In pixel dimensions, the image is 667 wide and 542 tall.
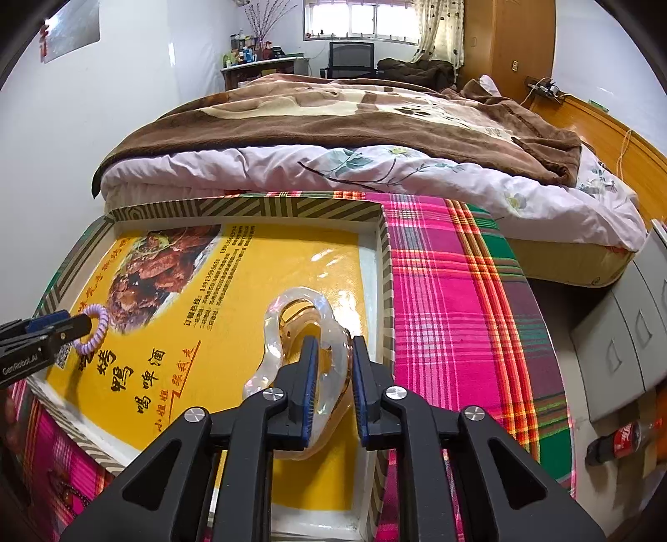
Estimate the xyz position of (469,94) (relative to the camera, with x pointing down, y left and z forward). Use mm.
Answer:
(-1272, -945, 1229)

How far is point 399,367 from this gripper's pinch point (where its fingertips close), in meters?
0.049

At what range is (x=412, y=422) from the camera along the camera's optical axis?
0.061 metres

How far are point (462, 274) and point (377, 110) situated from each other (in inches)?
32.01

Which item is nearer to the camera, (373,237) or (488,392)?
(488,392)

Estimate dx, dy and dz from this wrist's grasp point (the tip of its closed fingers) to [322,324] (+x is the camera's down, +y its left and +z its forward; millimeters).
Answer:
(-14, 6, -1)

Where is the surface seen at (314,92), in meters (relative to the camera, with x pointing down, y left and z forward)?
(-0.721, 0.065, 0.796)

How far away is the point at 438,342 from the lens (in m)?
0.159

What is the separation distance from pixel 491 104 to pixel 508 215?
133.7cm

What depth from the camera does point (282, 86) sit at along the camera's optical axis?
900 mm

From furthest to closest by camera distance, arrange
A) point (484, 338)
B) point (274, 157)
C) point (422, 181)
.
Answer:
point (274, 157) → point (422, 181) → point (484, 338)

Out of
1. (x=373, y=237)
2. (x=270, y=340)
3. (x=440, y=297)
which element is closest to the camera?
(x=270, y=340)

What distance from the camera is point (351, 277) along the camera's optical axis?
19.4cm

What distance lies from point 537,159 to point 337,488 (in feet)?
3.313

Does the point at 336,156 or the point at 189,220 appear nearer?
the point at 189,220

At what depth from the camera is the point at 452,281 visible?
0.193 meters

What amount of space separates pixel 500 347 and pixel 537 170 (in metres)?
0.703

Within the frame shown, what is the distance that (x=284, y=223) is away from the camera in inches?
8.86

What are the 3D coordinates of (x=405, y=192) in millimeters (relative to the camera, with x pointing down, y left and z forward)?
(-165, -140, 453)

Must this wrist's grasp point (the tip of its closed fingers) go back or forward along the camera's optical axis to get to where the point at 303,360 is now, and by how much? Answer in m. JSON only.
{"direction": "back", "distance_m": 0.034}

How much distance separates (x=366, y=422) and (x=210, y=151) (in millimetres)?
630

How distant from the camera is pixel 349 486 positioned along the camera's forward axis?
0.102m

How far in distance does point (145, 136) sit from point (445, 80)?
7.507 feet

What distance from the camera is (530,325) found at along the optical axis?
162 millimetres

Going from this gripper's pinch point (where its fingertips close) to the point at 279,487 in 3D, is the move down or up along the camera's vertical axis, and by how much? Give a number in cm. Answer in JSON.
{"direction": "down", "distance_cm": 7.3}

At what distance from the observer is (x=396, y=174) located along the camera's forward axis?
0.443m

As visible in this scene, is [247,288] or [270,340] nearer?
[270,340]
